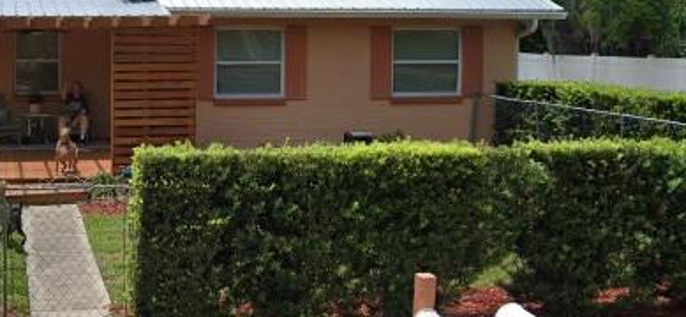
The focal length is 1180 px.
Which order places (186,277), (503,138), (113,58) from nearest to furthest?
(186,277)
(113,58)
(503,138)

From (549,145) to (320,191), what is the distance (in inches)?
66.0

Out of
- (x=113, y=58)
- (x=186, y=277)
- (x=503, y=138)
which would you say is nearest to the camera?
(x=186, y=277)

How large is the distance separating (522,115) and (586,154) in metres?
10.3

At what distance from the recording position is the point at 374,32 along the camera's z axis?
732 inches

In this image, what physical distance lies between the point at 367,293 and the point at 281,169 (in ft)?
3.22

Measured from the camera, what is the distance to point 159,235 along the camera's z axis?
7.18 metres

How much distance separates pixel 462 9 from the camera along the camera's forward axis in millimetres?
18249

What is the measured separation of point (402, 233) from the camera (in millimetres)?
7642

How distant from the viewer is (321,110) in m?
18.3

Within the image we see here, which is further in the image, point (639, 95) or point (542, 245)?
point (639, 95)

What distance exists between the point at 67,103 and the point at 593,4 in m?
18.2

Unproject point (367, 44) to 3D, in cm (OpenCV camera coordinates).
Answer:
(37, -177, 1857)

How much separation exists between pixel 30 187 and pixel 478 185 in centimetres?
629

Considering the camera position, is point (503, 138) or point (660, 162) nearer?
point (660, 162)

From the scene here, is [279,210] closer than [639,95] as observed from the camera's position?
Yes

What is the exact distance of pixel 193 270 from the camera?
724 centimetres

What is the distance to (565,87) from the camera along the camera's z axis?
18.6m

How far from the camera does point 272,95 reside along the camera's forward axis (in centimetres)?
1810

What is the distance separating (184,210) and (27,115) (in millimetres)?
11774

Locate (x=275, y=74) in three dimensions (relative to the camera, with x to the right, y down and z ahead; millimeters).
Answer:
(-1039, -1292, 18176)

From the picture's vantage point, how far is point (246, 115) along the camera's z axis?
17928mm

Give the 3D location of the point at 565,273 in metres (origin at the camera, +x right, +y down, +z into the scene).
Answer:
(1.45, 0.77, 8.02)
